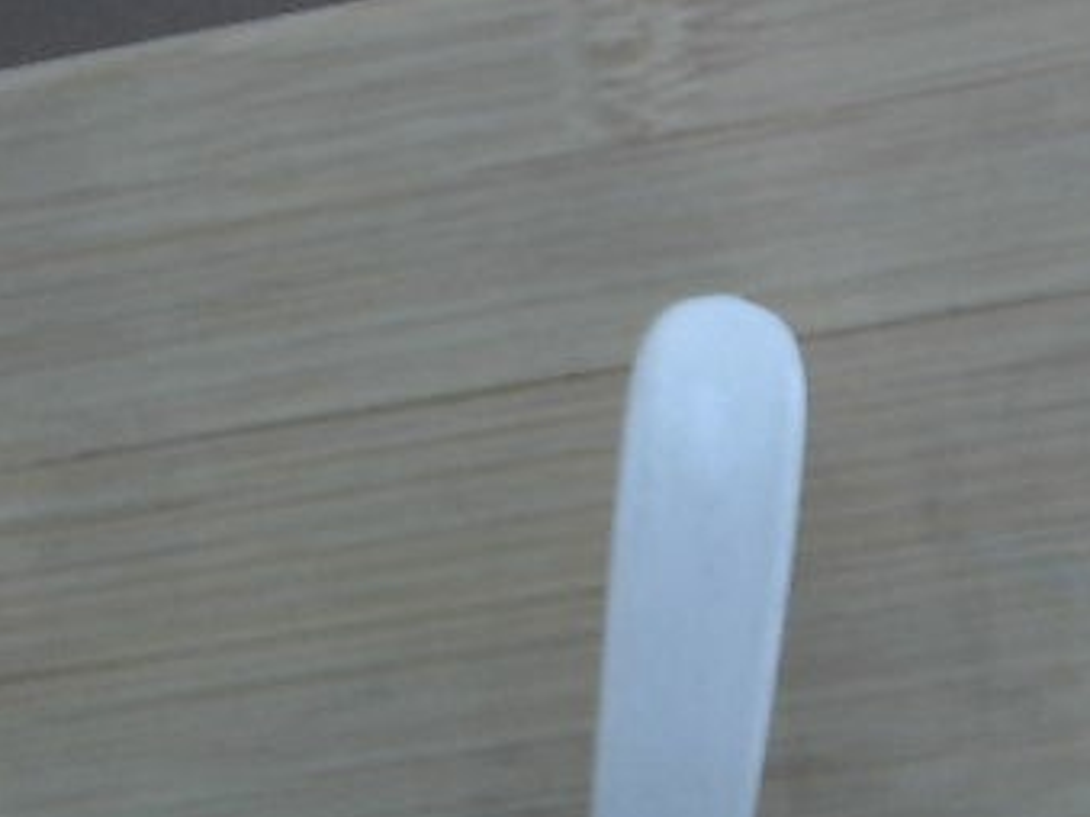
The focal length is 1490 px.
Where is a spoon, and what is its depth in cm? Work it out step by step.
Position in the image: (712, 422)
Edges: (607, 640), (777, 658)
Span in pixels = sqrt((777 - 607)**2 + (658 - 640)**2) = 171 px
Real span ~ 1.7 cm
Depth = focal length * real span / span in pixels = 1490 * 1.7 / 171 = 14.8 cm
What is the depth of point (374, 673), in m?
0.158
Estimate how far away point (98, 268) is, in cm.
15.8
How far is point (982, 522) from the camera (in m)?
0.151
